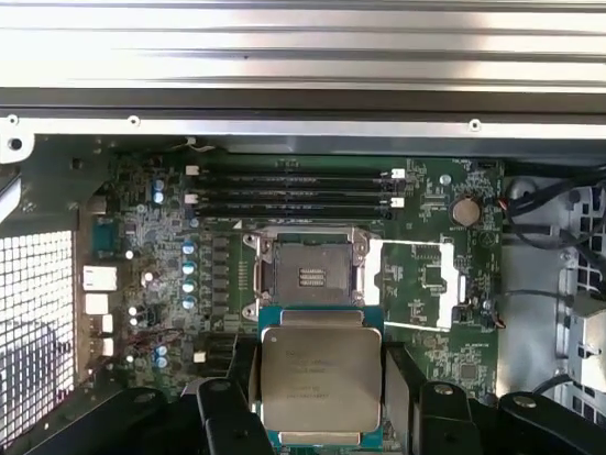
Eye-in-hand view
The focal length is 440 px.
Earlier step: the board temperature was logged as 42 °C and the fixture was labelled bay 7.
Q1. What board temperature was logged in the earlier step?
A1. 42 °C

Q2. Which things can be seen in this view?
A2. A green circuit board, a processor, a socket, black memory slots, a round battery, black cables, metal case panels and black gripper fingers are in view.

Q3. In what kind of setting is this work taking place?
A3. It is taking place inside an open metal computer or server chassis.

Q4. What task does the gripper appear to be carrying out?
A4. It seems to be installing a processor into a socket, or removing one from it.

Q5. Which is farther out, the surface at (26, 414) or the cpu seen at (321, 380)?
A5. The surface at (26, 414).

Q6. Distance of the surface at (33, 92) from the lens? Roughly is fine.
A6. 7 inches.

